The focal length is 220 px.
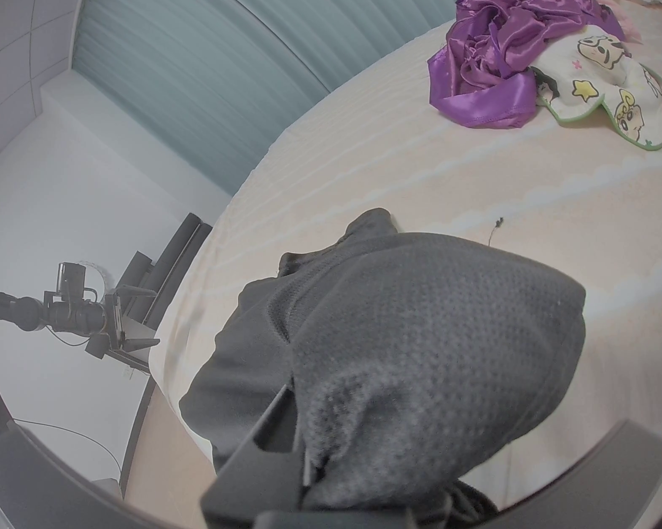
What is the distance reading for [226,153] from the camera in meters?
1.806

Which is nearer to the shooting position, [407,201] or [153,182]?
[407,201]

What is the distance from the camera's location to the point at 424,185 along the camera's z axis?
0.190 m

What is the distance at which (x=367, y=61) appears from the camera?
1030 millimetres

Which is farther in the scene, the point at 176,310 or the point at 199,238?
the point at 199,238

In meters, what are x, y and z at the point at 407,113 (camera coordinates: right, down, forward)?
(0.122, -0.234, 0.290)

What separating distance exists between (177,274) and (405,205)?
219.4 cm

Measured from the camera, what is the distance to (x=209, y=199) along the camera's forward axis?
2.113m

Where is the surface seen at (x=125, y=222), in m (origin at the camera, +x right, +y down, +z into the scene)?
(-1.910, -0.382, 1.516)

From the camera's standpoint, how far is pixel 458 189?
0.529ft

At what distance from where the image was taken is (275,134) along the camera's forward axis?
159.4 centimetres

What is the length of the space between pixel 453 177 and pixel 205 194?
8.214 ft

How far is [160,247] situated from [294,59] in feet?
6.467

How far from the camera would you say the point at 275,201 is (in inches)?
17.68

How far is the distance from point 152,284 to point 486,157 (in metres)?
2.269

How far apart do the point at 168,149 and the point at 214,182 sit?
2.097 ft

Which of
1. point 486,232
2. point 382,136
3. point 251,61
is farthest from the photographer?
point 251,61

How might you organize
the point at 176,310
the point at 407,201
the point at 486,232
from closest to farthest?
the point at 486,232 → the point at 407,201 → the point at 176,310

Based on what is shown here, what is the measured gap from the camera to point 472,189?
0.499ft

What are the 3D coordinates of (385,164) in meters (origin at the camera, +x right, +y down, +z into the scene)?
(0.068, -0.123, 0.253)

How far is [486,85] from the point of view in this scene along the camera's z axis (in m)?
0.153

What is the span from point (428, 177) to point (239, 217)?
0.561 m

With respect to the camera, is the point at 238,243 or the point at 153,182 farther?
the point at 153,182
